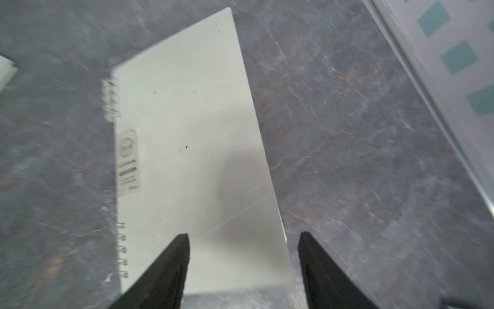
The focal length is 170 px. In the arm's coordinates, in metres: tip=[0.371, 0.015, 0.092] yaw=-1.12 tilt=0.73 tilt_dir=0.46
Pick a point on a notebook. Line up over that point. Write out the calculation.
Notebook: at (194, 185)
Where the gripper would land: (244, 227)
Offset right in the image: about -0.047 m
Offset up in the image: about 0.037 m
Image right, in the arm's axes = (cos(yaw), sin(yaw)) = (cos(-1.12), sin(-1.12)) = (0.436, -0.900)
Image up, in the arm's axes = (-sin(yaw), cos(yaw)) = (0.900, 0.436)
Move = offset right * image right + offset up * image up = -0.047 * (0.436, -0.900) + 0.037 * (0.900, 0.436) = (0.013, 0.058) m
New position = tip + move = (0.371, 0.015) + (0.013, 0.058) = (0.384, 0.073) m
Distance to move = sqrt(0.013^2 + 0.058^2) = 0.059 m
Lined up already (within 0.02 m)? 0.059 >= 0.02, so no
